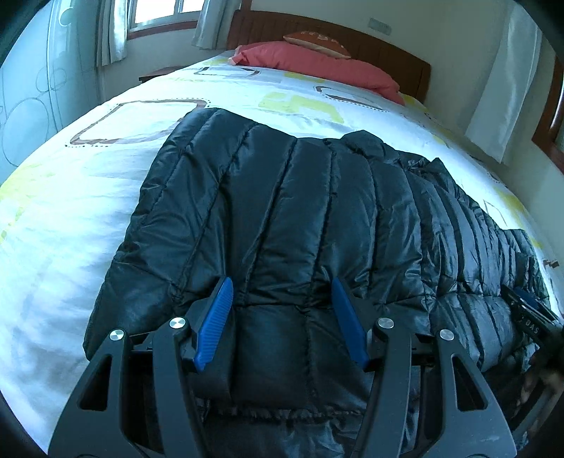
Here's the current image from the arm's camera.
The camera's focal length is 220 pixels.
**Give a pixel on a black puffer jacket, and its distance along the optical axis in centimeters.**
<300, 211>, 13.3 centimeters

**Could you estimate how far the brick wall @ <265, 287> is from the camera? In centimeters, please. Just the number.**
brick wall not visible

